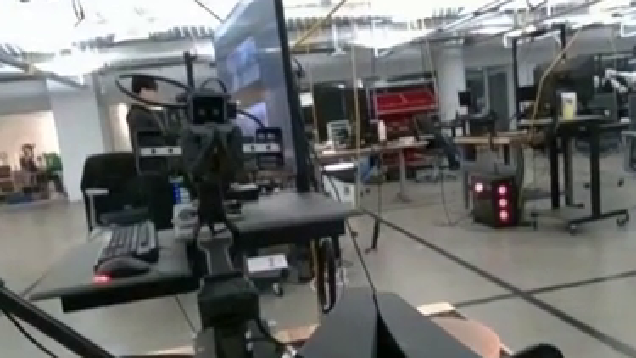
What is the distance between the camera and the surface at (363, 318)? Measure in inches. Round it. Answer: 3in.
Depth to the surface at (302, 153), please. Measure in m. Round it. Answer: 1.38m.
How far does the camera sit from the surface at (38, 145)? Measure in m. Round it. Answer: 5.01m.
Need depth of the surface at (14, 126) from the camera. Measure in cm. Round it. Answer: 495cm.
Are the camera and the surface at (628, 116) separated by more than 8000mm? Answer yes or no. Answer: No.
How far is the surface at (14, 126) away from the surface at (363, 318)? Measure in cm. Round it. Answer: 559cm.
